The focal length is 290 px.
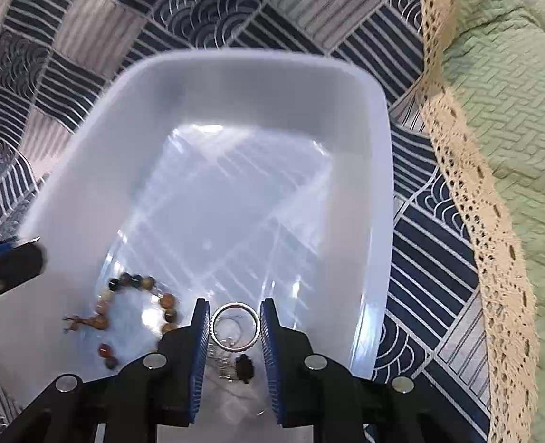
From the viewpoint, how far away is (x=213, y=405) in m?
0.155

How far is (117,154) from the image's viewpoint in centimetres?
20.3

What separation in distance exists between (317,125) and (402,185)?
84 mm

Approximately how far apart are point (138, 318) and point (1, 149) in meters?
0.308

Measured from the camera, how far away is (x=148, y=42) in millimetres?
206

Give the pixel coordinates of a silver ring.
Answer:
(235, 326)

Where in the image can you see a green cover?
(519, 153)

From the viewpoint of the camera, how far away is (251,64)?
209 millimetres

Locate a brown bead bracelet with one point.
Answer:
(134, 310)

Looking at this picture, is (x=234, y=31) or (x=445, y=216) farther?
(x=234, y=31)

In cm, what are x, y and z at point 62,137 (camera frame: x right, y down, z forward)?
(-22.7, -9.7, 25.3)

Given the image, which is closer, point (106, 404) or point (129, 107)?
point (106, 404)

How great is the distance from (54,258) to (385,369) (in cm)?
22.4

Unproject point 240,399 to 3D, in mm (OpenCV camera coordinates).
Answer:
(-17, 110, 157)

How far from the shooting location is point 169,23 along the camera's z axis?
0.195 m

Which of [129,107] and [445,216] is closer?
[445,216]

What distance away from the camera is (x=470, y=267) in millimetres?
155

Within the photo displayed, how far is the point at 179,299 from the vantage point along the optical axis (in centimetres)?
18.6

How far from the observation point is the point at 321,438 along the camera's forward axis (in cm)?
5.0

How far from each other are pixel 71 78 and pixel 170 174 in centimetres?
15.1
